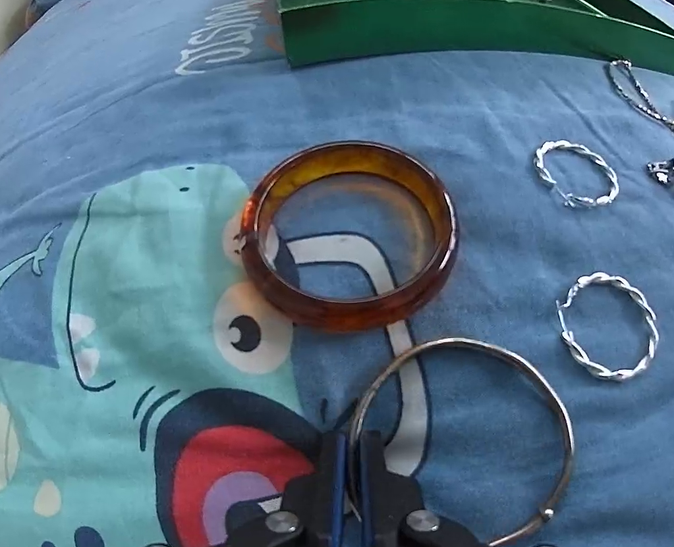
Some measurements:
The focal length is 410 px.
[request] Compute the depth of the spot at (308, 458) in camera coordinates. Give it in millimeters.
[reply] 109 millimeters
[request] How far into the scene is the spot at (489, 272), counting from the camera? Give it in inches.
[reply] 5.2 inches
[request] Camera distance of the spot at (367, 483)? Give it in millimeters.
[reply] 90 millimeters
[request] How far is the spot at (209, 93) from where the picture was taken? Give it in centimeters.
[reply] 19.9 centimeters
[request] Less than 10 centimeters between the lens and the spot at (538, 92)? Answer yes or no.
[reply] No
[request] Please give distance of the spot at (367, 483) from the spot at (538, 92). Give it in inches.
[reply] 7.8 inches
